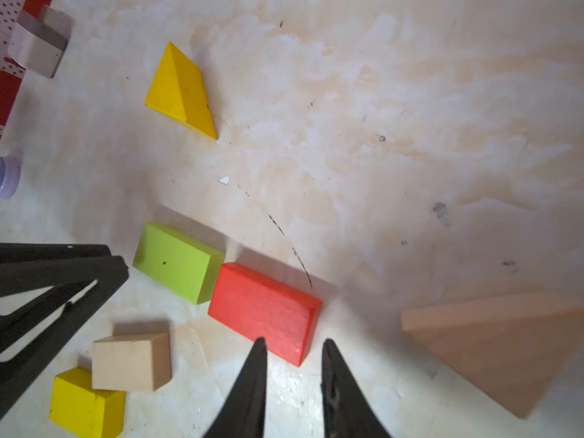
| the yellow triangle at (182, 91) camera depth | 151 mm |
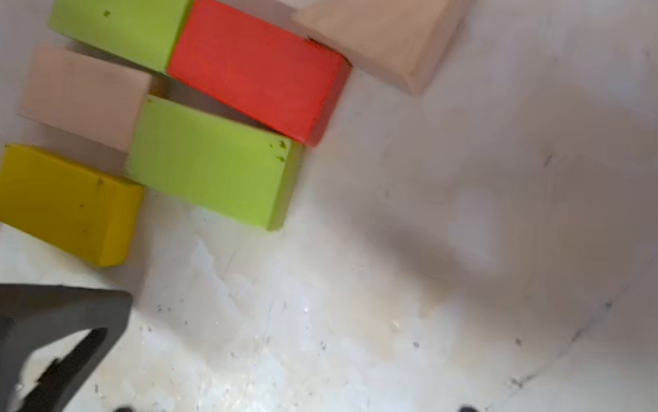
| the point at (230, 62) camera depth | 164 mm |
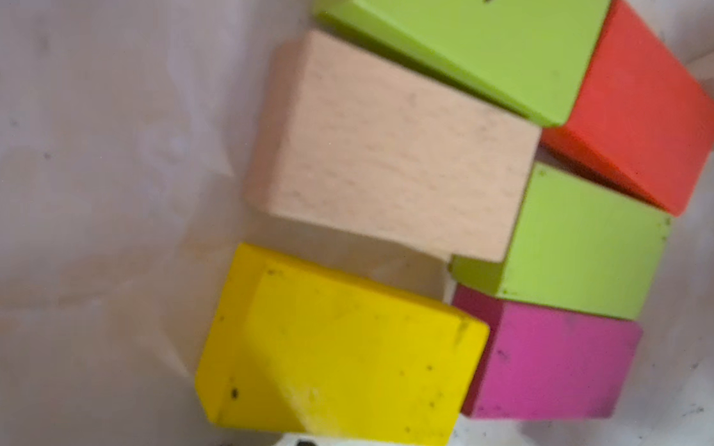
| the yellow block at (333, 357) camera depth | 86 mm |
